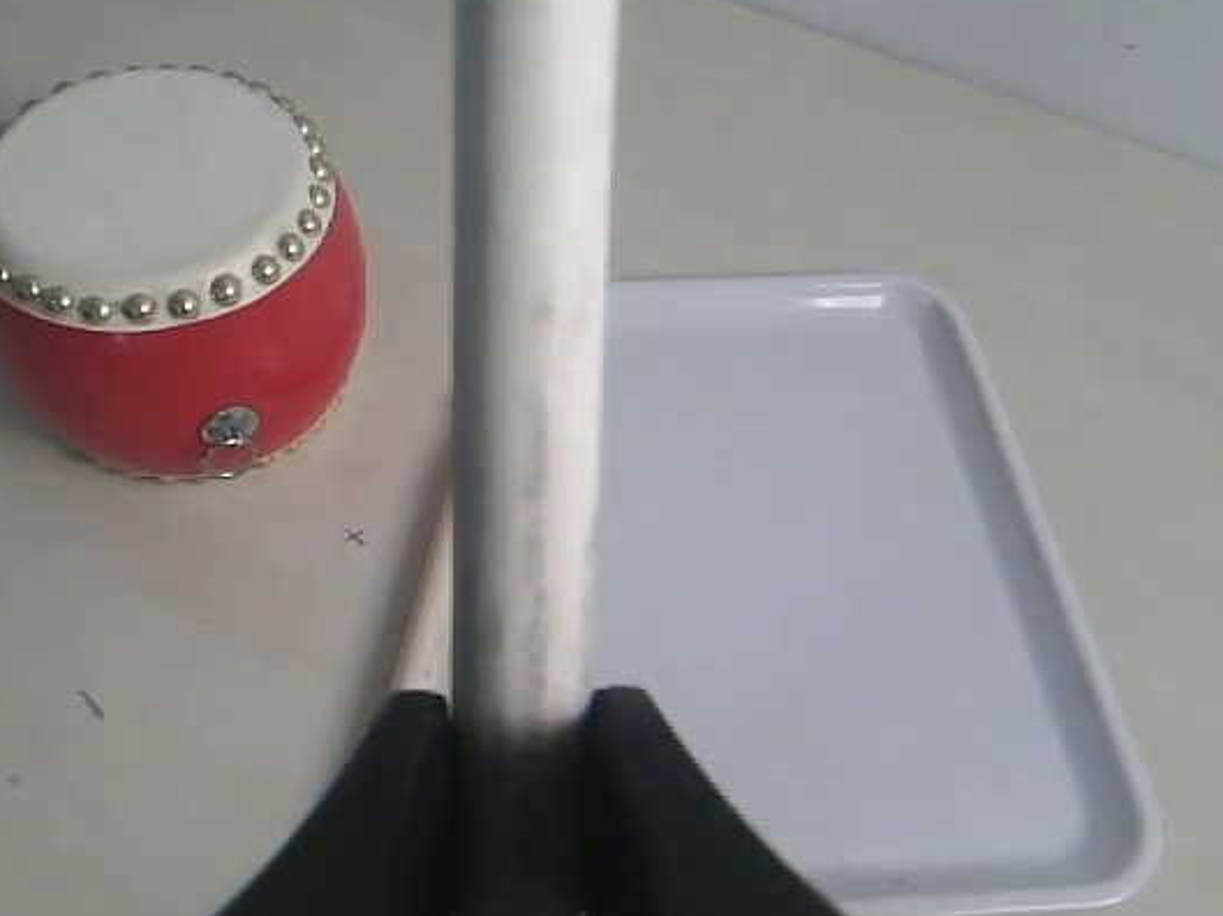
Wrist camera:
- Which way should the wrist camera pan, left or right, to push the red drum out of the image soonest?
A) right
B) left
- A)
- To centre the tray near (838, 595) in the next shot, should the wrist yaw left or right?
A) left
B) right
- B)
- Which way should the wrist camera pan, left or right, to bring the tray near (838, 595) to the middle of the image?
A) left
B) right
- B)
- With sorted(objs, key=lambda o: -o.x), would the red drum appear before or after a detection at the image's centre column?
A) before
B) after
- B)
